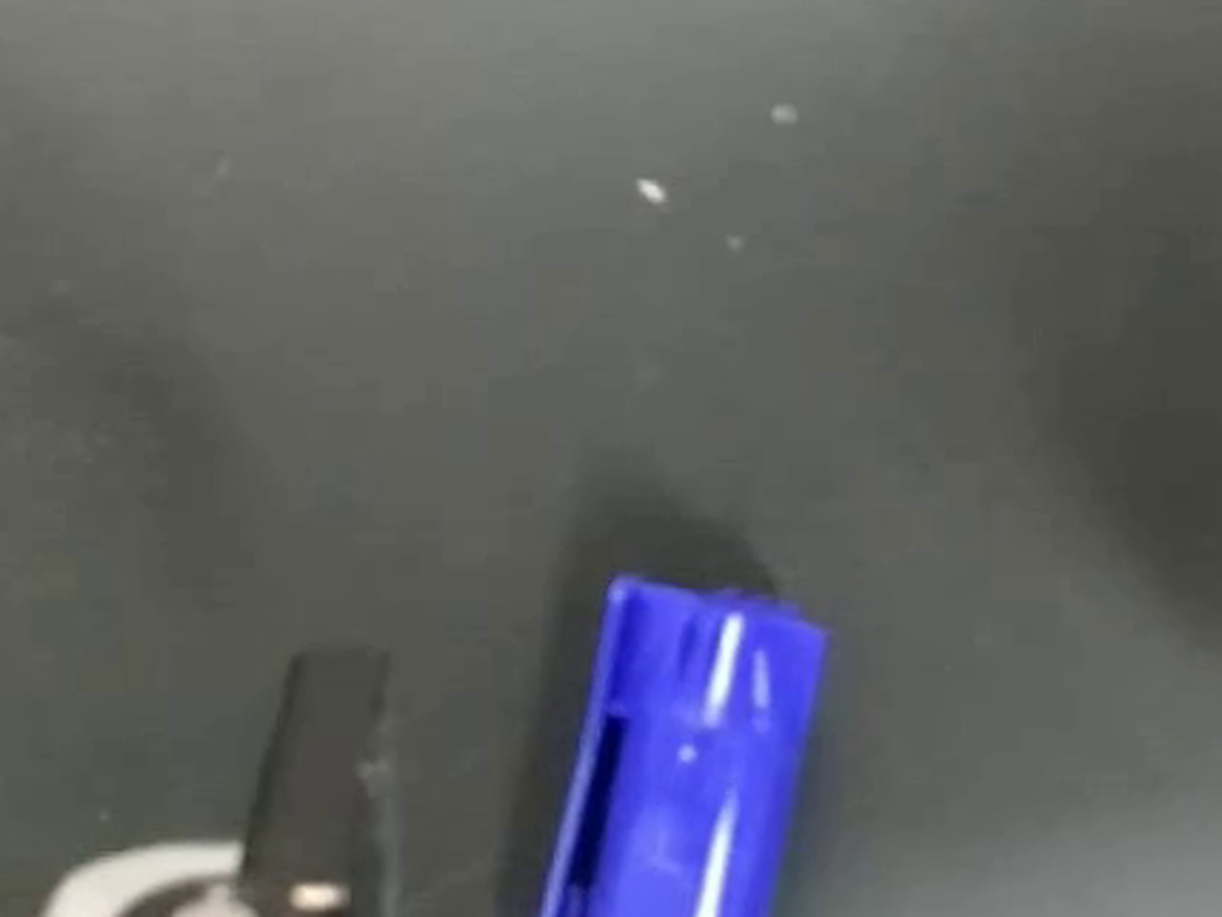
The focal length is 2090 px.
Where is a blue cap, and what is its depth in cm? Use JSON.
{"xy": [706, 652], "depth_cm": 17.8}
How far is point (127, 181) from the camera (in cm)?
18.4
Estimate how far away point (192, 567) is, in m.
0.190
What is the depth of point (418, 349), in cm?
18.6
